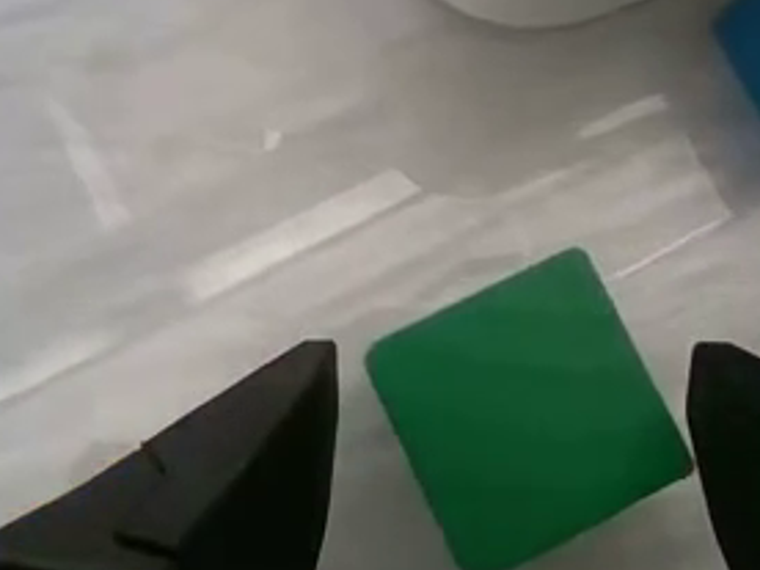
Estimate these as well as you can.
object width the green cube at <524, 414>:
3 cm
